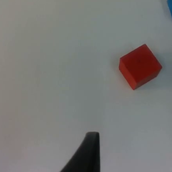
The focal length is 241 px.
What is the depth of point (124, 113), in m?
0.41
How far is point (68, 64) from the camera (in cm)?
44.0
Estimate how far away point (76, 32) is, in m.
0.46
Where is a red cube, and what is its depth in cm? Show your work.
Pixel: (140, 66)
Edge pixels: (123, 76), (155, 57)
Size in pixels = √((155 - 123)² + (76 - 57)²) = 37 px
Physical size ≈ 6.4 cm
Depth = focal length · physical size / size in pixels = 241 · 6.4 / 37 = 41.7 cm
